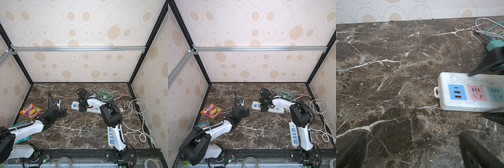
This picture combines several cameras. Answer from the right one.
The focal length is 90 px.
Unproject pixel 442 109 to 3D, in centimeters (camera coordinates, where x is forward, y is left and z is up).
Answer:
(21.1, -4.9, -5.1)

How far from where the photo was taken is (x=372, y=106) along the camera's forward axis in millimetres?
202

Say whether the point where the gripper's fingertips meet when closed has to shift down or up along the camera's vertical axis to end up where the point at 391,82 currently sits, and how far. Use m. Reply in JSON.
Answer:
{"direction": "up", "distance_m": 0.053}

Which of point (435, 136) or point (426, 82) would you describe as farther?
point (426, 82)

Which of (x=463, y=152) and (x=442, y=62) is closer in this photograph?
(x=463, y=152)

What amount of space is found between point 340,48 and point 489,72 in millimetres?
454

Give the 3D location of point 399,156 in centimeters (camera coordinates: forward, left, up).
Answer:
(16.4, 3.7, -12.0)

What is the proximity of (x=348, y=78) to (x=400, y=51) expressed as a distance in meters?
0.163

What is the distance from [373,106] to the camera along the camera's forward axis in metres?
0.202

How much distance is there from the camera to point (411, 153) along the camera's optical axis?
16.9cm

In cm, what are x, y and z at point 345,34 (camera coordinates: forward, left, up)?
(31.3, 26.7, 16.7)

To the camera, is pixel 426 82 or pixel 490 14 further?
pixel 490 14

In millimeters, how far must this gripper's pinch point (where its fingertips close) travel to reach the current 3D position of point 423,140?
102

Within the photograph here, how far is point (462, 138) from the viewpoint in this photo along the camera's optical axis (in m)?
0.093

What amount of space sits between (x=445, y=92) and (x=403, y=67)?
13.4 centimetres

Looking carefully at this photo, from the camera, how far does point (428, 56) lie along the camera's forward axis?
0.294 metres

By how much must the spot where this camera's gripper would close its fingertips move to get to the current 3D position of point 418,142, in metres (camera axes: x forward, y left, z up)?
(0.085, -0.005, -0.052)

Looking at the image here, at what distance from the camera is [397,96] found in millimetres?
220

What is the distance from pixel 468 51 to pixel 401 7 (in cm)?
31.2

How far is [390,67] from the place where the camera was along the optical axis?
0.260m

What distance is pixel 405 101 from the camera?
0.215m

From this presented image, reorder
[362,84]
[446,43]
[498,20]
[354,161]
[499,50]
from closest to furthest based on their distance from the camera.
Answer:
[354,161] < [499,50] < [362,84] < [446,43] < [498,20]

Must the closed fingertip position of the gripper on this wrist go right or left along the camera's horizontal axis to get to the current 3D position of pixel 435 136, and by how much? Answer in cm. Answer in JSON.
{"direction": "right", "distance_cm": 3.8}

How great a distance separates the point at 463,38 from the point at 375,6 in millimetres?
359

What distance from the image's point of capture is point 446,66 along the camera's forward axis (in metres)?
0.280

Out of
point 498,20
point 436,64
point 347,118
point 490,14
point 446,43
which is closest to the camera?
point 347,118

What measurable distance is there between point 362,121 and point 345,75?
0.131 metres
